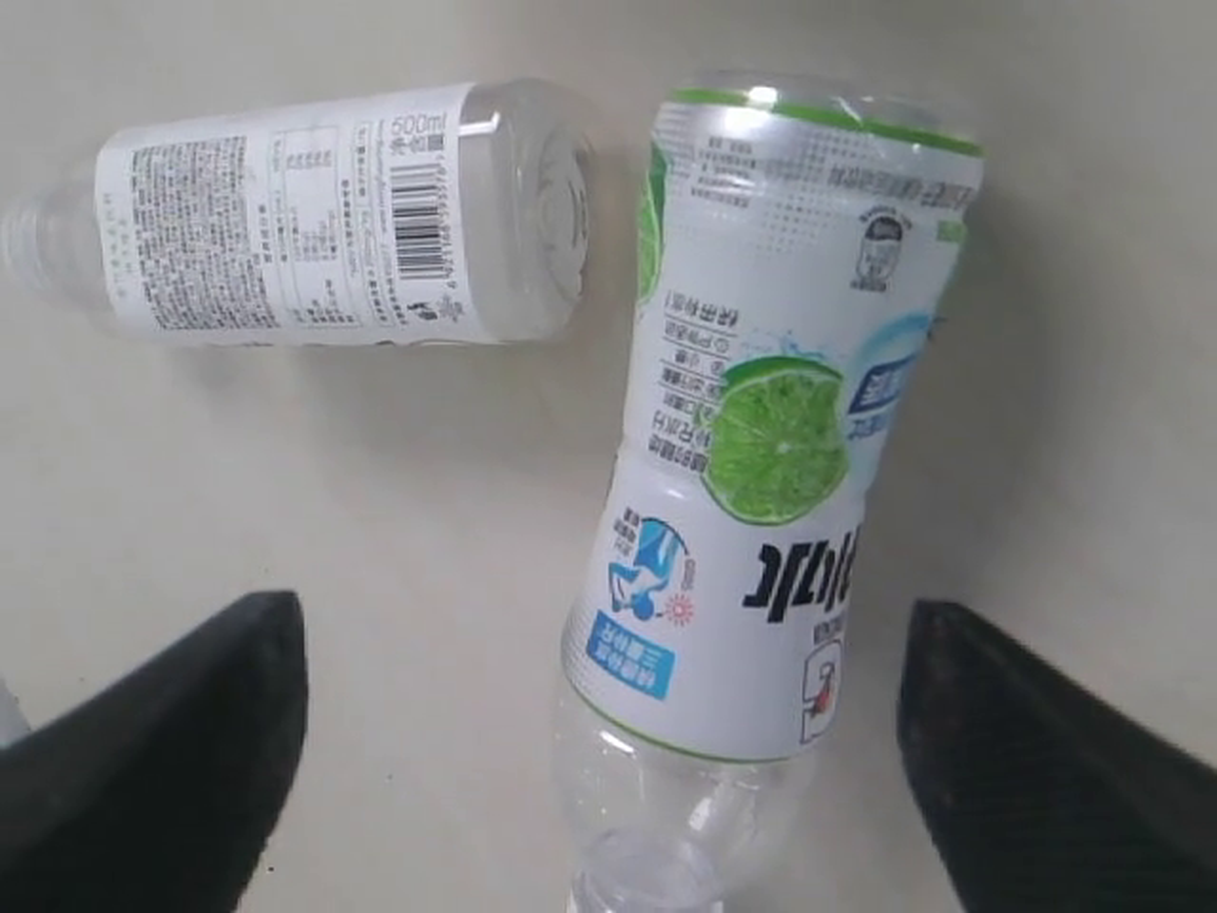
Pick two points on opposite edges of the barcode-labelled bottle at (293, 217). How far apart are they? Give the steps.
Actual size ≈ 5.7 cm
Endpoints: (291, 108), (296, 343)
Size in the image = √((296 − 291)² + (343 − 108)²) = 235 px
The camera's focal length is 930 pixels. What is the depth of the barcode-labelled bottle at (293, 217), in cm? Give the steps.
Depth = focal length × actual size / size in the image = 930 × 5.7 / 235 = 22.6 cm
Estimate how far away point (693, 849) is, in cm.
22.9
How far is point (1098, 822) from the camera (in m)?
0.078
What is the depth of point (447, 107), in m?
0.208
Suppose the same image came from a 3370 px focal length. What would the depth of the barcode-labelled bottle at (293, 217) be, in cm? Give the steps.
Depth = focal length × actual size / size in the image = 3370 × 5.7 / 235 = 81.7 cm
